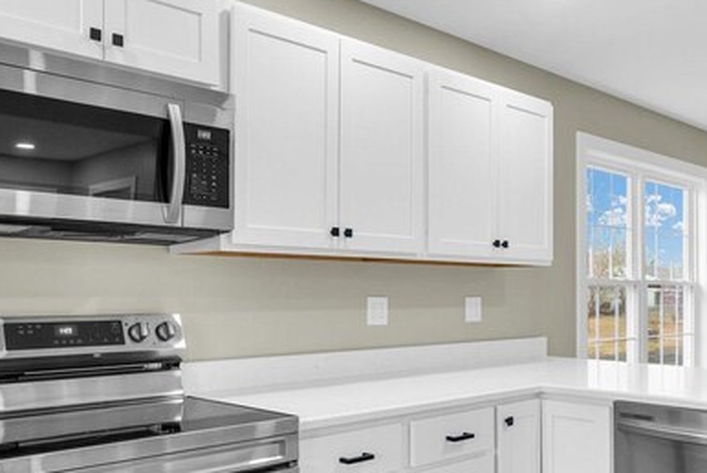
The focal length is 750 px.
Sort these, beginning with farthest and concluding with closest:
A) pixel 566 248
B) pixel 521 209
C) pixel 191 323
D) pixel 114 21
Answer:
1. pixel 566 248
2. pixel 521 209
3. pixel 191 323
4. pixel 114 21

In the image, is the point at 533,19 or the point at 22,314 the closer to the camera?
the point at 22,314

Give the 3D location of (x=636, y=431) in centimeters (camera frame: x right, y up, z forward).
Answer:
(97, -67, 262)

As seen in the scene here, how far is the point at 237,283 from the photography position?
2.73m

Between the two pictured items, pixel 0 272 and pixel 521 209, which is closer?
pixel 0 272

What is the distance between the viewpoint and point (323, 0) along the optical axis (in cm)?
319

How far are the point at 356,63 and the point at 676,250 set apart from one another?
12.4 ft

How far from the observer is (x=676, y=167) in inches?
212

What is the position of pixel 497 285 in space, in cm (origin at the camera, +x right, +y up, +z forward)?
(74, -25, 392)

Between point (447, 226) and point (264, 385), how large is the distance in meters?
0.99

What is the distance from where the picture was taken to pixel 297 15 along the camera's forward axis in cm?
307

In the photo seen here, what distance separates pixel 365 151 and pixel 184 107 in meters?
0.80

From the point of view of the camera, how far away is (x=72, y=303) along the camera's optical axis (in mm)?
2288

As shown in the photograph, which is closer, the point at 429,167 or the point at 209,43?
the point at 209,43

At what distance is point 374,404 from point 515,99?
1722 millimetres

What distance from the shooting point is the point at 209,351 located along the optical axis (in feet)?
8.58

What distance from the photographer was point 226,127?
228cm

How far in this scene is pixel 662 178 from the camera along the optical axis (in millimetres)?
5432

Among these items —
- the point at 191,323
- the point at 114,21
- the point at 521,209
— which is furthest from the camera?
the point at 521,209

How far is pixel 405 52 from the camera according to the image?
3.53 metres

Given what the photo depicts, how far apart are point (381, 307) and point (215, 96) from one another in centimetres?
135

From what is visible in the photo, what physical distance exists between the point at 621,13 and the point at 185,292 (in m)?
2.33

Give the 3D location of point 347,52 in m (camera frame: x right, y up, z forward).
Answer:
(-0.03, 0.66, 2.74)
